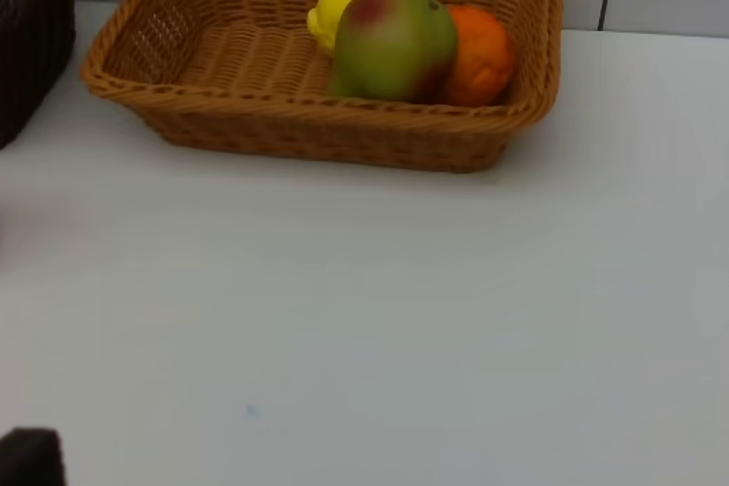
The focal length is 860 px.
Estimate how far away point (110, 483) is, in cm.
42.0
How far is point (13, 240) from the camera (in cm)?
53.0
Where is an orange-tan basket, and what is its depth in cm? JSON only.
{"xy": [208, 51], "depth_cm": 64.8}
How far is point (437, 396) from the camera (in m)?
0.448
